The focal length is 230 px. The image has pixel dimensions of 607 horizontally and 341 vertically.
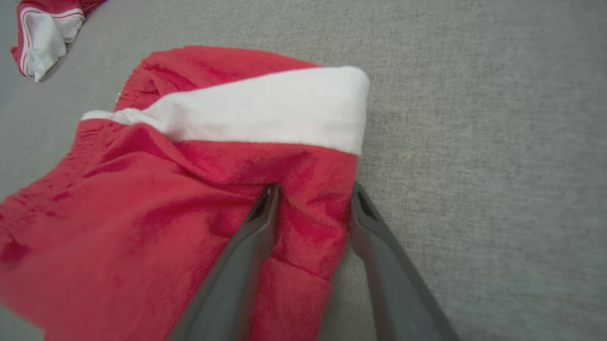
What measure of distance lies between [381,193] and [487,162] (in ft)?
0.14

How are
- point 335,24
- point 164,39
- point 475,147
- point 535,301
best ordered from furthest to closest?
point 164,39
point 335,24
point 475,147
point 535,301

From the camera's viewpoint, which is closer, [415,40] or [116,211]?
[116,211]

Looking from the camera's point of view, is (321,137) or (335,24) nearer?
(321,137)

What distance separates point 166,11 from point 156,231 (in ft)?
0.79

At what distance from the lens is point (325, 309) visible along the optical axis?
0.302ft

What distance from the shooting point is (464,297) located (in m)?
0.08

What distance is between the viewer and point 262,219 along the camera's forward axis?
85 mm

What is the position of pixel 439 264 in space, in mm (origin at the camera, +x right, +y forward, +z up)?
(50, 85, -35)

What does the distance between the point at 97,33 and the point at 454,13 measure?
0.38m

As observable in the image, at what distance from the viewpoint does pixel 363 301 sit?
8.9 centimetres

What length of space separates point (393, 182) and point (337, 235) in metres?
0.03

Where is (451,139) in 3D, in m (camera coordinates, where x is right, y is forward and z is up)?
(0.062, 0.097, 0.013)

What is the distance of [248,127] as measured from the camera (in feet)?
0.30

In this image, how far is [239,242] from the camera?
3.01 inches

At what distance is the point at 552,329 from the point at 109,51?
37.3cm

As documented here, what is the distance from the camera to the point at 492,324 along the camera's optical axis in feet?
0.25

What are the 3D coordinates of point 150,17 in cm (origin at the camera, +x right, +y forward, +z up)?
(-16.0, 23.5, 15.9)

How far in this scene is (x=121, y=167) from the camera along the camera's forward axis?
0.351 feet

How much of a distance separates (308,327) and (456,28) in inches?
6.05

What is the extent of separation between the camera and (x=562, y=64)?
93 millimetres

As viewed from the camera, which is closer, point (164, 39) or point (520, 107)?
point (520, 107)

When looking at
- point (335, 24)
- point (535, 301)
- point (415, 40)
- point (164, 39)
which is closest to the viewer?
point (535, 301)
